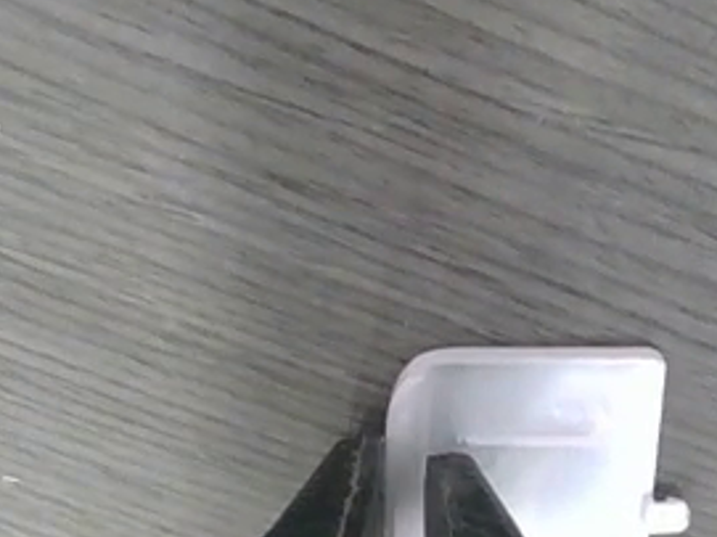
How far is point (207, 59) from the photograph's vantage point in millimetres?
132

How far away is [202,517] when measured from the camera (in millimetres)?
156

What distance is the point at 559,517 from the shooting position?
0.150m

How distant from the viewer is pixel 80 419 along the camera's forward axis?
0.151 meters

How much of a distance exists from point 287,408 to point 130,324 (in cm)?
2.3

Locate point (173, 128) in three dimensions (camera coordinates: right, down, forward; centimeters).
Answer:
(-2.1, -1.6, 13.5)

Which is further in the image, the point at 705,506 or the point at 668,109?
the point at 705,506

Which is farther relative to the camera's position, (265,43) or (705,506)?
(705,506)

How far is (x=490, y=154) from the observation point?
134mm

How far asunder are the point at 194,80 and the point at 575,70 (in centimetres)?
4.3

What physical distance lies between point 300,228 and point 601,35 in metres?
0.042

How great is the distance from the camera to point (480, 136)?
0.133 meters

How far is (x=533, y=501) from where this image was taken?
14.9cm

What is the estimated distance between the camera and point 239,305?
0.144m

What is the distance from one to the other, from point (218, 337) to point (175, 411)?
1.3 centimetres

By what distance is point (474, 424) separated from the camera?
0.147m

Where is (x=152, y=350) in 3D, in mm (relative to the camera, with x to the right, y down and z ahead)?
(-26, 11, 147)

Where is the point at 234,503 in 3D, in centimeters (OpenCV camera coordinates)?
(-1.7, 3.2, 15.5)
